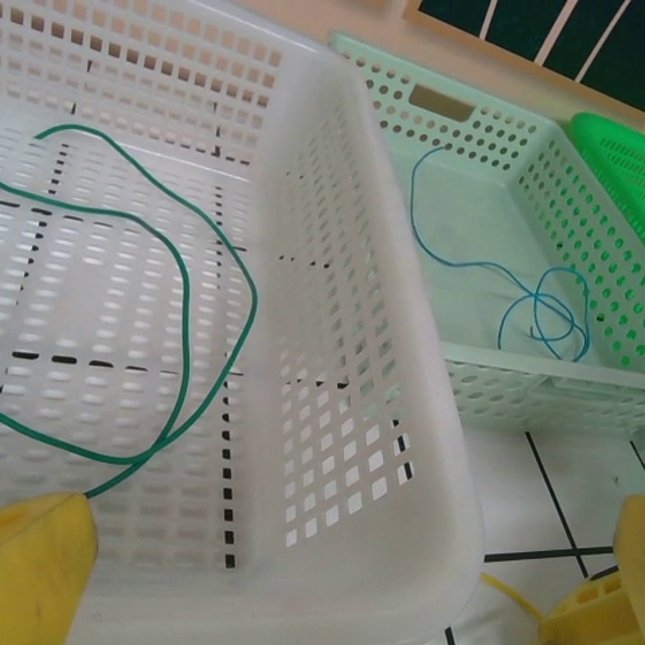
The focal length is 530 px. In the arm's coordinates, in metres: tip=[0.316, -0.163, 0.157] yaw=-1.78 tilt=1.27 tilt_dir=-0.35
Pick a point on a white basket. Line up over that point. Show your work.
White basket: pixel (311, 516)
Where the gripper would land: (273, 597)
Offset right in the image ≈ 0.033 m
Offset up in the image ≈ 0.054 m
Image right, in the arm's axes = (cos(yaw), sin(yaw)) = (cos(-1.78), sin(-1.78)) = (-0.208, -0.978)
Image up, in the arm's axes = (-sin(yaw), cos(yaw)) = (0.978, -0.208)
Move = offset right × image right + offset up × image up = 0.033 × (-0.208, -0.978) + 0.054 × (0.978, -0.208) = (0.046, -0.044) m
Target = tip + move = (0.316, -0.163) + (0.046, -0.044) = (0.362, -0.207) m
Distance to move = √(0.046² + (-0.044)²) = 0.064 m
Lined up before moving (within 0.02 m)? 0.064 ≥ 0.02, so no
